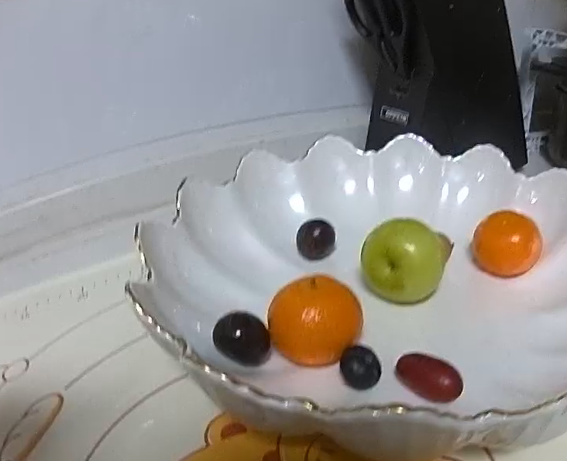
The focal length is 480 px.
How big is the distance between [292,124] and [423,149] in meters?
0.181

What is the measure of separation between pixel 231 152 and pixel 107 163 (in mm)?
125

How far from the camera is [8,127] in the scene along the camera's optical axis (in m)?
0.393

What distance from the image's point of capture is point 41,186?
1.390ft

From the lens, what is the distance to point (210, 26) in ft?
1.422

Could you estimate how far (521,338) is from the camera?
0.237m

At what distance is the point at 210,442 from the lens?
205mm

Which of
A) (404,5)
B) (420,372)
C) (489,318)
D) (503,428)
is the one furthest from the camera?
(404,5)

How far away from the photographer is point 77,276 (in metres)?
0.363

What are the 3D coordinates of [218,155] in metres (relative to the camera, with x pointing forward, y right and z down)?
(0.476, -0.065, -0.077)

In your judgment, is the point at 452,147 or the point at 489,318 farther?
the point at 452,147

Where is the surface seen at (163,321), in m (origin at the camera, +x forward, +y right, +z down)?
(0.196, -0.051, 0.037)

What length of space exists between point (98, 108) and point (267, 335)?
311 mm

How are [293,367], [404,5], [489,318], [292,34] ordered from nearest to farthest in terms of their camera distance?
[293,367] < [489,318] < [404,5] < [292,34]

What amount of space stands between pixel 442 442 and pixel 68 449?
0.598 ft

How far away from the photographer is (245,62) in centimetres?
46.2

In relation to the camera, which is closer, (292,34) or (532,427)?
(532,427)

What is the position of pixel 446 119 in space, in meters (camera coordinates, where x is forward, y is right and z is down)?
(0.425, 0.147, -0.109)

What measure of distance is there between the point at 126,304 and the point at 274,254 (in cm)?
10.8

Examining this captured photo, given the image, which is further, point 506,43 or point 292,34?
point 292,34

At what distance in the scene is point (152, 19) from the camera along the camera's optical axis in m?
0.411

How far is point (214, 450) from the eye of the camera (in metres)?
0.200

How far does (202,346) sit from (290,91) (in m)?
0.344
